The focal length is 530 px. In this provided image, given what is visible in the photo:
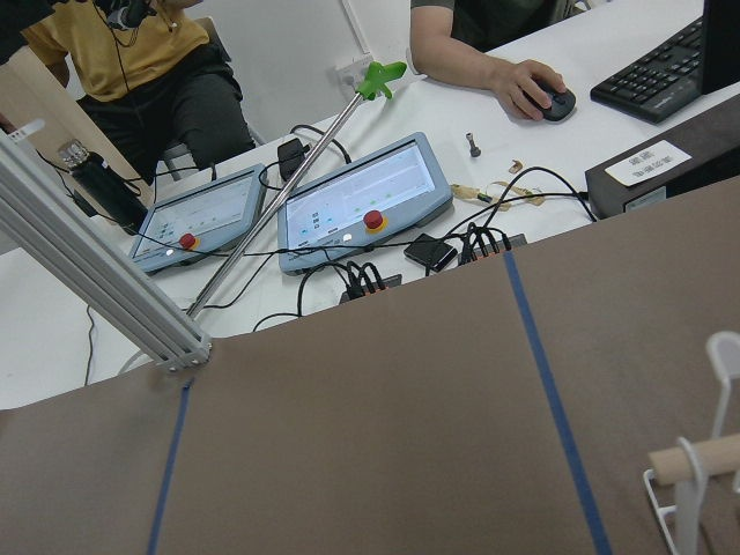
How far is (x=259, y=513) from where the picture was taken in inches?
19.14

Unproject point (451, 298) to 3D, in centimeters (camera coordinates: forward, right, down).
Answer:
(56.5, 8.5, 2.4)

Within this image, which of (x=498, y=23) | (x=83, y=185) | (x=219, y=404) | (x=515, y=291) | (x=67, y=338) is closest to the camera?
(x=515, y=291)

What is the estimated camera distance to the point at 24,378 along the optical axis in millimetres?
990

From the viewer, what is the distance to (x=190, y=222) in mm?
1079

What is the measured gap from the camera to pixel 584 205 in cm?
70.8

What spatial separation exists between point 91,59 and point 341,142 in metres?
0.850

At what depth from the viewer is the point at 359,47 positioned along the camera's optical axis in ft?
7.534

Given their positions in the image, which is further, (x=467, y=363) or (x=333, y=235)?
(x=333, y=235)

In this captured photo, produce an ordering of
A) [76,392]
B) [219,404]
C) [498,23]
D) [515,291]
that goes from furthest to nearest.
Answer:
[498,23] → [76,392] → [219,404] → [515,291]

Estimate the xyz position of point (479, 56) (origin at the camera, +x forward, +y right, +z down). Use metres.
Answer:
(1.010, 0.204, -0.415)

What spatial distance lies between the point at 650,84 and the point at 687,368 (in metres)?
0.557

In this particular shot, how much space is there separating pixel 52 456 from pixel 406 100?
2.884 ft

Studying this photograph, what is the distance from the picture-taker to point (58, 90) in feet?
3.628

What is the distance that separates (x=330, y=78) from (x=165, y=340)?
201.1 cm

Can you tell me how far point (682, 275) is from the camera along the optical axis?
47.5cm

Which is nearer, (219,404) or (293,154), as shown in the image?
(219,404)

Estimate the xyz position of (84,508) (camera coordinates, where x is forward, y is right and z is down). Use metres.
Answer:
(0.575, -0.309, 0.251)

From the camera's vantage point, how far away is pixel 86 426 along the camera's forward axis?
663 millimetres

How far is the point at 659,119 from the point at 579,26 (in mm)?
371

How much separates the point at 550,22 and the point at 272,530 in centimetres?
129.0

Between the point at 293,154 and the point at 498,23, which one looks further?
the point at 498,23

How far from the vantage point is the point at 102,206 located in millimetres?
1166
